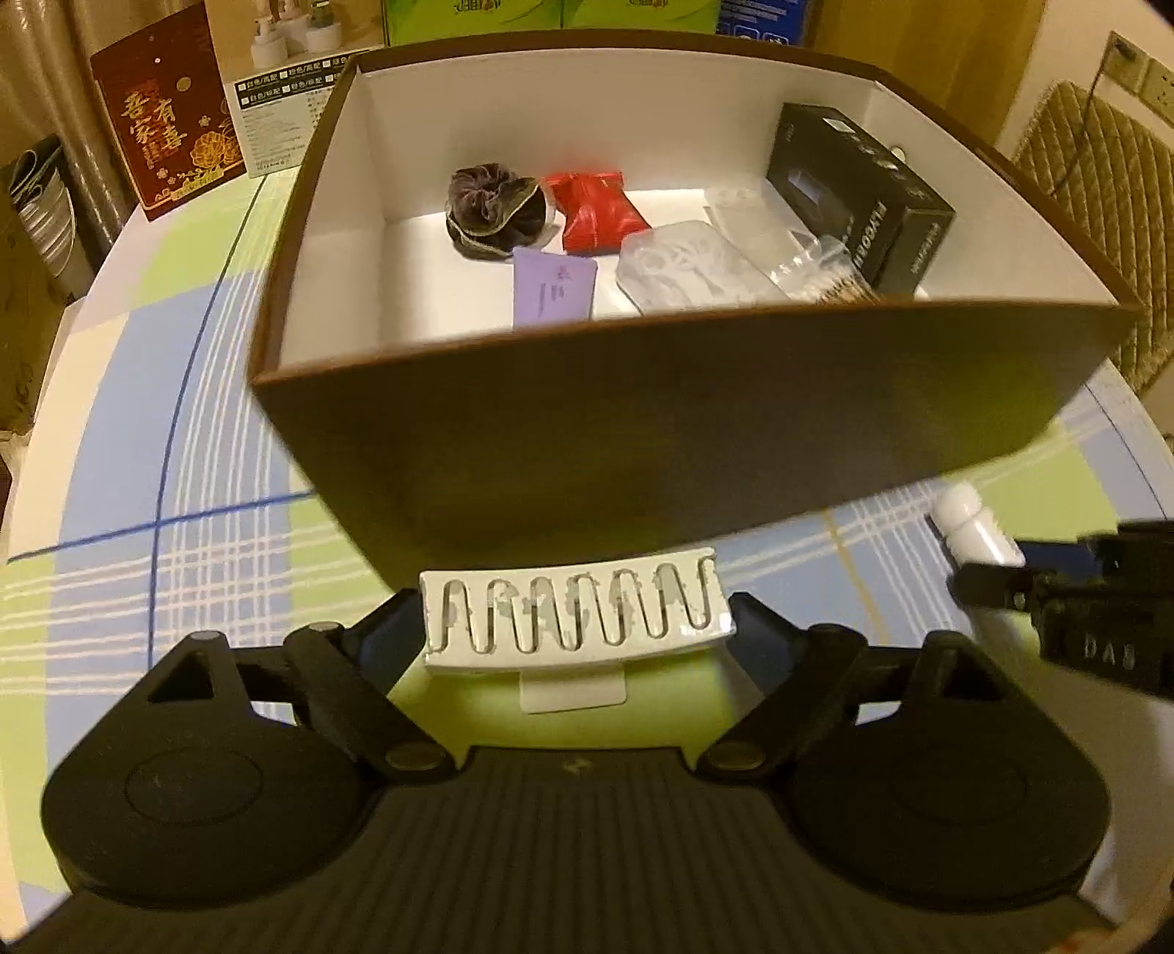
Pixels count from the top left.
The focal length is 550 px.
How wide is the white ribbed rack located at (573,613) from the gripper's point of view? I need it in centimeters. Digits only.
2.7
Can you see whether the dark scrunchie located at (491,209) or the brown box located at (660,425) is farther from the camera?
dark scrunchie
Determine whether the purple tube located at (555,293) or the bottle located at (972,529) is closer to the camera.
bottle
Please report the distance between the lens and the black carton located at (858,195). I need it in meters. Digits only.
0.242
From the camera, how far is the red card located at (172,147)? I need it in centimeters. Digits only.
28.6
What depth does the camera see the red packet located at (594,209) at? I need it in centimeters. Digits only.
27.7
